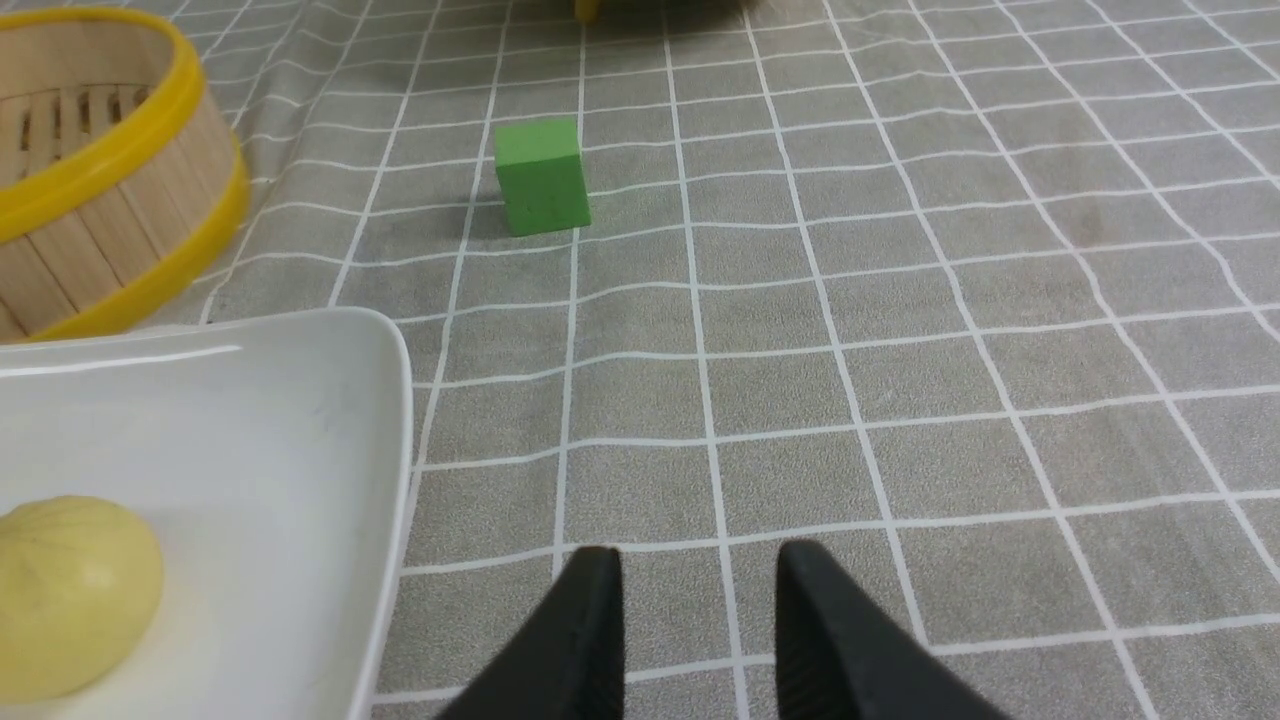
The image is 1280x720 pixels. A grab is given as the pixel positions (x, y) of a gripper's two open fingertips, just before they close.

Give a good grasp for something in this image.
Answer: [[482, 203], [610, 185]]

